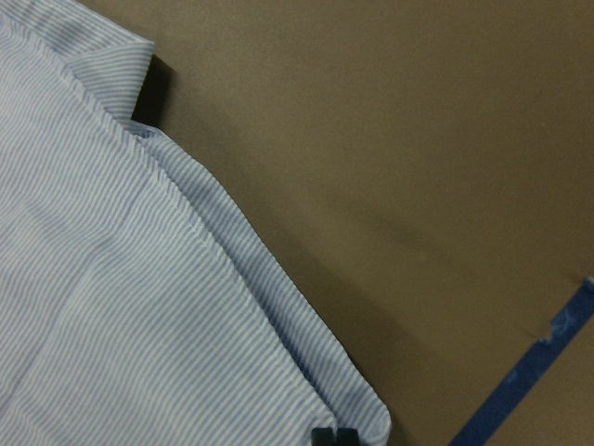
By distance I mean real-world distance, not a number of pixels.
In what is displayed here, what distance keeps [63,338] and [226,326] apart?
0.246 ft

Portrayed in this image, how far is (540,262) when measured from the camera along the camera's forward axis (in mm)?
170

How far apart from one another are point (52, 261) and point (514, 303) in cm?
19.6

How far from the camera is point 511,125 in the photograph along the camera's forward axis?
179 mm

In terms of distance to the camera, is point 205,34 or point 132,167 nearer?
point 132,167

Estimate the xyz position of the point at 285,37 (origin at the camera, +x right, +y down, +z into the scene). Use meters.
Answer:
(-0.006, -0.087, 0.204)

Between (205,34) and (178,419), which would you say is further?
(205,34)

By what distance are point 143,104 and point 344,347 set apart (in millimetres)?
151

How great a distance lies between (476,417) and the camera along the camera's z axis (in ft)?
0.548

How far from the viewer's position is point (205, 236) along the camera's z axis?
0.562 feet

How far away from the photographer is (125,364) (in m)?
0.168

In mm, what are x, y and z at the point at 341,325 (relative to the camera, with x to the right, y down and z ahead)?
(18, 44, 181)

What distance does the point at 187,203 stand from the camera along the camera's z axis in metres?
0.176

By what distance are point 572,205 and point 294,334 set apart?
122 mm

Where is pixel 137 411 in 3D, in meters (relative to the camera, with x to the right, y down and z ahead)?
(-0.061, 0.072, 0.164)

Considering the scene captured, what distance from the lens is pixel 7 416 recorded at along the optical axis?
0.608ft

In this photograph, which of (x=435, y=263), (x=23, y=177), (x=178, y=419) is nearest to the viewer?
(x=178, y=419)

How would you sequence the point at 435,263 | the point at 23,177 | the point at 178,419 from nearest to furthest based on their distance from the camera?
the point at 178,419 < the point at 435,263 < the point at 23,177

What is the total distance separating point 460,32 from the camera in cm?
18.9

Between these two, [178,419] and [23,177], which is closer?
[178,419]

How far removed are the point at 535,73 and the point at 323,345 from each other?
14.3cm

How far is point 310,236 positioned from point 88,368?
10.6cm

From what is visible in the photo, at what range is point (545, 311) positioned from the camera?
0.168 m
